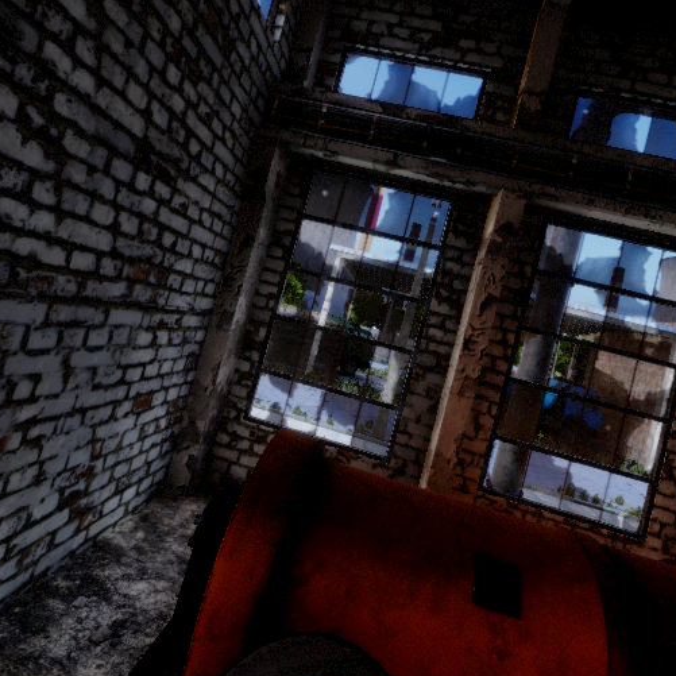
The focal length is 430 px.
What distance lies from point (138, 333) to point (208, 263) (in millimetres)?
1826

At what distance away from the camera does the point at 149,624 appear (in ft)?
16.6

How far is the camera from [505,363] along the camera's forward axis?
25.8 ft

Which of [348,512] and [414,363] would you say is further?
[414,363]

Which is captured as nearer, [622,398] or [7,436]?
[7,436]

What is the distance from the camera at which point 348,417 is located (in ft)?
63.3

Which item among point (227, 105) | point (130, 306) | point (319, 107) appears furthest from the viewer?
point (319, 107)

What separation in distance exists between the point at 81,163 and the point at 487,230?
6065 mm

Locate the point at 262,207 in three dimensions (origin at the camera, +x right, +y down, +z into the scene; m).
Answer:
(-1.34, -2.36, 7.54)

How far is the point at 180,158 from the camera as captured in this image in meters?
5.35

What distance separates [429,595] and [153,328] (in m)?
4.55

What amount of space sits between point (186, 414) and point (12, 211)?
4958 millimetres

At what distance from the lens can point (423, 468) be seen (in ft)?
26.5

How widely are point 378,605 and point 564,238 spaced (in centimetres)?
771

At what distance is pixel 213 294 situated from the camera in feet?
24.7

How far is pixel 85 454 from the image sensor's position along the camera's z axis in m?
5.35

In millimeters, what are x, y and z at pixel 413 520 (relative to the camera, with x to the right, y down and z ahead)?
(725, 1713, 4281)

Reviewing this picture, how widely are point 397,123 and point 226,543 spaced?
258 inches

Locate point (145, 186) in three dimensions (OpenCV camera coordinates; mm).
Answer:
(-2219, -1756, 4870)

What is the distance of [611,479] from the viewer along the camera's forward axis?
823 inches

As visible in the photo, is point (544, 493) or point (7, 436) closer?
point (7, 436)

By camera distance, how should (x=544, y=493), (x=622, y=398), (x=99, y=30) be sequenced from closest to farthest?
(x=99, y=30), (x=544, y=493), (x=622, y=398)

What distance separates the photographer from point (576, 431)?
2724cm
